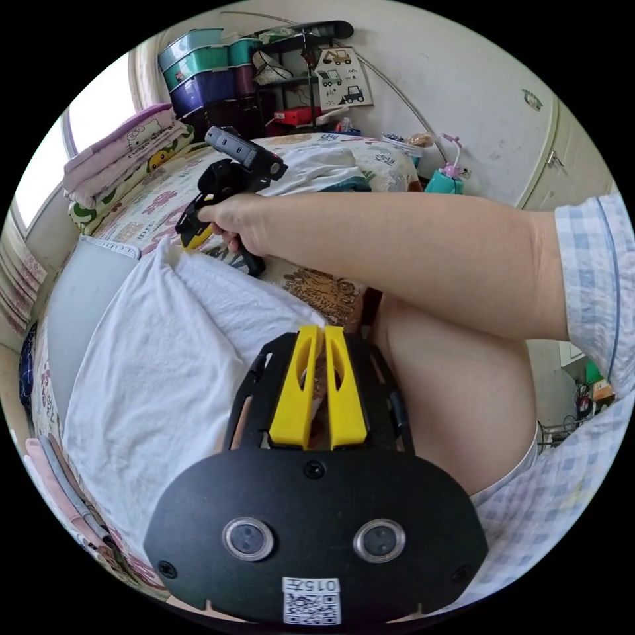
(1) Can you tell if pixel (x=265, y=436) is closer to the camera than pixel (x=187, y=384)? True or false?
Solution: True.
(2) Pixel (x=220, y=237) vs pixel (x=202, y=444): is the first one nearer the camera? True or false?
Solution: False.
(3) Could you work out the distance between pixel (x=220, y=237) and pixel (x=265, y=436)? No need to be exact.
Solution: It's about 37 cm.
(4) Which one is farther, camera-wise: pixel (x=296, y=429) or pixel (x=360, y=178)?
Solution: Pixel (x=360, y=178).
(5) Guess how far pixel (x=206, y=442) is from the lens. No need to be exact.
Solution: 15 cm or so.
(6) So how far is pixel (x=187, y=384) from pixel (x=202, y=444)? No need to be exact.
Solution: Somewhere around 7 cm.
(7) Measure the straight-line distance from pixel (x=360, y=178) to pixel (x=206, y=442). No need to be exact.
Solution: Straight line: 54 cm.
